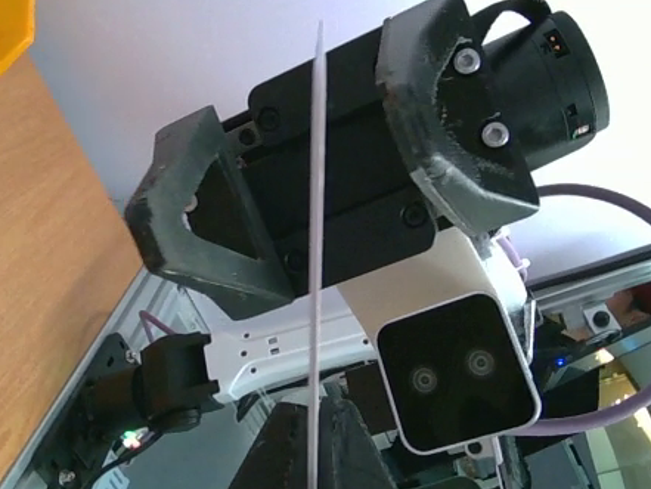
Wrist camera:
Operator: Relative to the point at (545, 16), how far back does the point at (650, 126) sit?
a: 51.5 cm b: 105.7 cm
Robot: a
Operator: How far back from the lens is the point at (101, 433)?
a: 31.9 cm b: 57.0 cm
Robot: b
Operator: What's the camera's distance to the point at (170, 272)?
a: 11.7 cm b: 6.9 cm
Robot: a
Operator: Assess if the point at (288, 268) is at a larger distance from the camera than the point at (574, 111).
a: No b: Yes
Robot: a
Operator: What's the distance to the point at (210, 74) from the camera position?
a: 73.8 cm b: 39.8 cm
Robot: a
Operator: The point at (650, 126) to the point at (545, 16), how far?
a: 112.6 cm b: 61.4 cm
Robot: b
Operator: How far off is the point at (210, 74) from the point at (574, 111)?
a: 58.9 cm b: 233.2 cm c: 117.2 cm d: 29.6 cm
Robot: a
